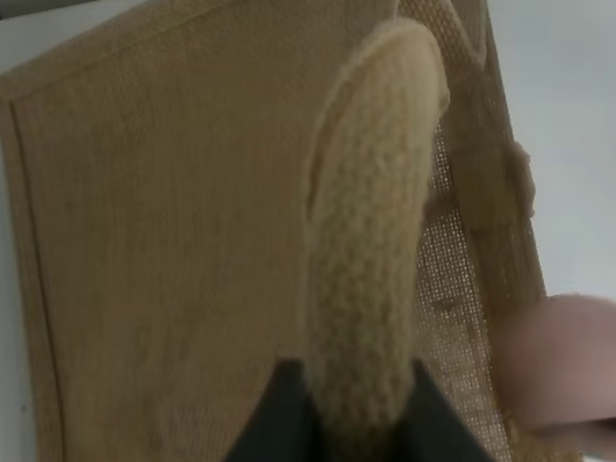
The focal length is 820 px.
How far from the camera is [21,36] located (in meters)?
0.497

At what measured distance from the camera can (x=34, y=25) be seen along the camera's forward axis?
49.9cm

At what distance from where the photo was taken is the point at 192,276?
16.09 inches

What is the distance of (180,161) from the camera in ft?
1.352

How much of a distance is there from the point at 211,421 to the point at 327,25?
0.643 feet

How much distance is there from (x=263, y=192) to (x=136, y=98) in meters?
0.090

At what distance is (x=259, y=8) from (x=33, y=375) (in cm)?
23.3

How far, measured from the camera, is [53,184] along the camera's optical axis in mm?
452

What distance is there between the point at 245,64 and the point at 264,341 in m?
0.132

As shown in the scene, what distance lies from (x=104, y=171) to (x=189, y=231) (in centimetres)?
6.4

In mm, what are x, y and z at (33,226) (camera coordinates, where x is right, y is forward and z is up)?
(-151, 459, 3)

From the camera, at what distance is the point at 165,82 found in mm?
418

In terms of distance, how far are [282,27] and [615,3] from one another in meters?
0.260

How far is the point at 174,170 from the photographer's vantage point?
0.414 metres

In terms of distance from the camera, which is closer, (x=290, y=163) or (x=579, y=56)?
(x=290, y=163)

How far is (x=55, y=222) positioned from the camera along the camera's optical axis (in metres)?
0.453

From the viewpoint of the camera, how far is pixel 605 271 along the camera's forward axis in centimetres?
49.8

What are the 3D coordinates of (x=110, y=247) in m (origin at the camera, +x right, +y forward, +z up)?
(-0.103, 0.434, -0.009)

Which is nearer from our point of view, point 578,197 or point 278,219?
point 278,219

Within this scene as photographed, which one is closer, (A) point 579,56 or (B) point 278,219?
(B) point 278,219

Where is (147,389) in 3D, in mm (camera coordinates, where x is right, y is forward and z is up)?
(-81, 423, -80)
